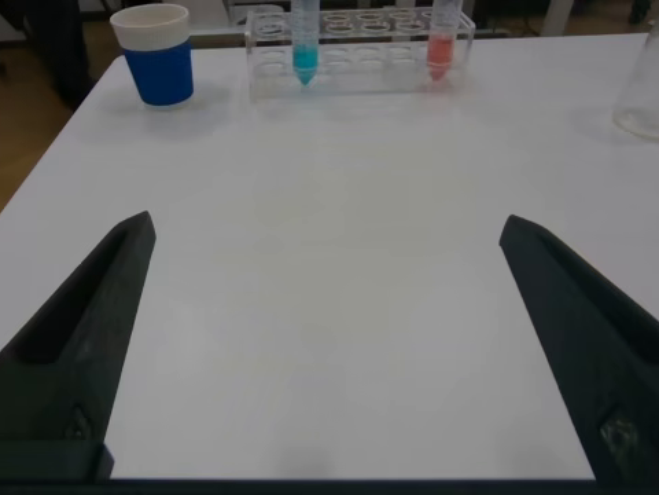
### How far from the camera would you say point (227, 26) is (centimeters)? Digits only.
197.1

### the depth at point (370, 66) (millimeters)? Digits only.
522

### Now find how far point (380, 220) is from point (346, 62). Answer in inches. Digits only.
10.5

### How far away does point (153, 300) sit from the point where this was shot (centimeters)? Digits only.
28.3

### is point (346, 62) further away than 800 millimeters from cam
No

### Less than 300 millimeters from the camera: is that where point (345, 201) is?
No

